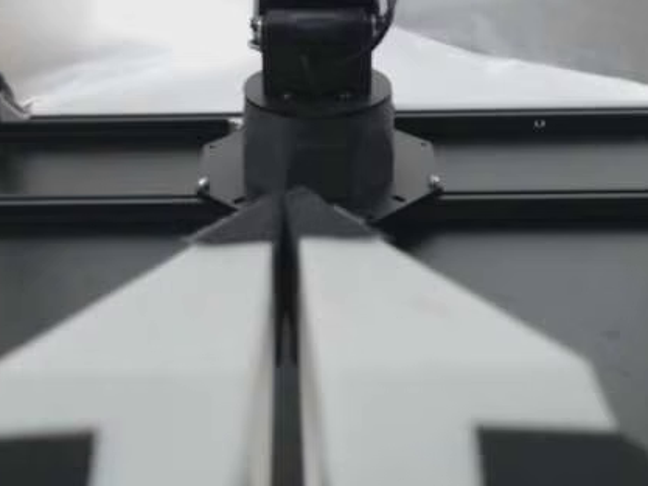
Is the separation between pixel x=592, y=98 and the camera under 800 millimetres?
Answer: No.
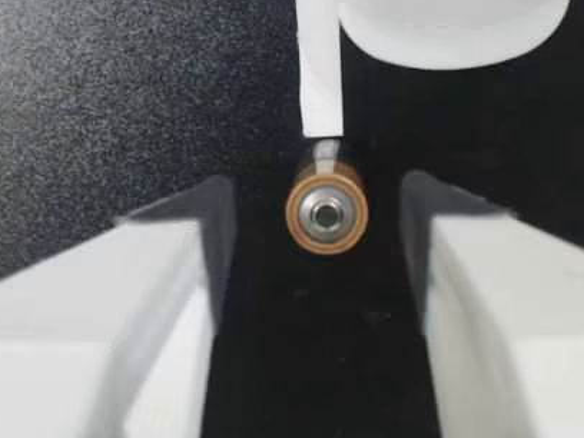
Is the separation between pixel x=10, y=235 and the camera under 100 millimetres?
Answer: No.
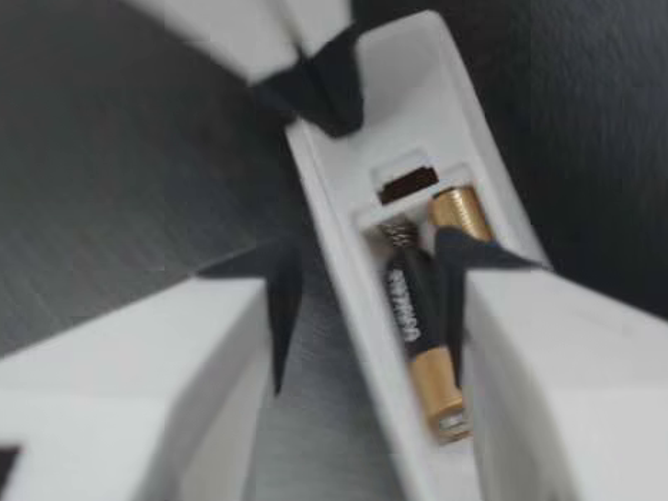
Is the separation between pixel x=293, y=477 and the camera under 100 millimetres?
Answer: No.
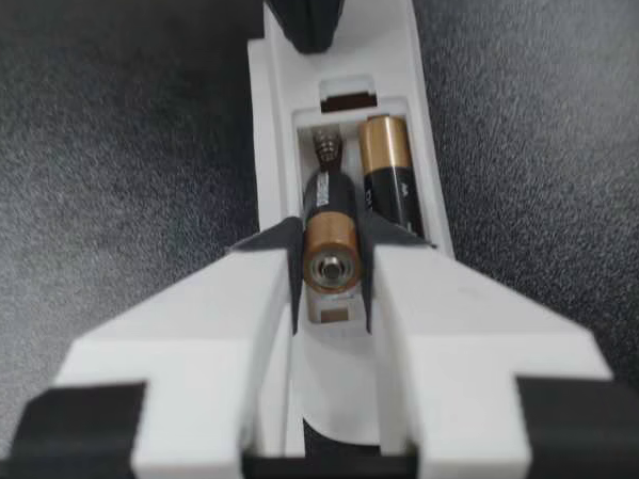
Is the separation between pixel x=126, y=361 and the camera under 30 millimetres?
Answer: No.
